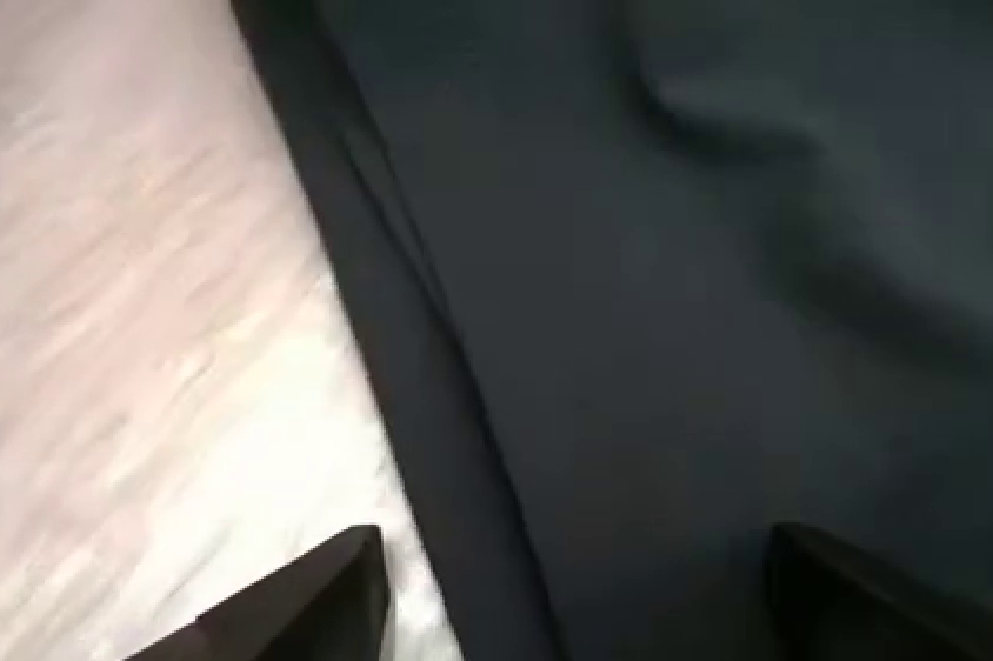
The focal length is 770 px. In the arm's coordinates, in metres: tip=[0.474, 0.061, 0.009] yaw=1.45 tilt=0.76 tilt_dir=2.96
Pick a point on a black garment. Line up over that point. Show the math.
Black garment: pixel (794, 257)
Where the gripper would land: (575, 566)
Offset right in the image ~ 0.036 m
Offset up in the image ~ 0.048 m
Image right, in the arm's axes = (cos(yaw), sin(yaw)) = (cos(1.45), sin(1.45)) = (0.121, 0.993)
Image up, in the arm's axes = (-sin(yaw), cos(yaw)) = (-0.993, 0.121)
Move = offset right * image right + offset up * image up = 0.036 * (0.121, 0.993) + 0.048 * (-0.993, 0.121) = (-0.043, 0.042) m
Goal = tip + move = (0.474, 0.061) + (-0.043, 0.042) = (0.431, 0.103) m
Distance to move = sqrt((-0.043)**2 + 0.042**2) = 0.060 m
Already lined up (within 0.02 m)? 0.060 >= 0.02, so no
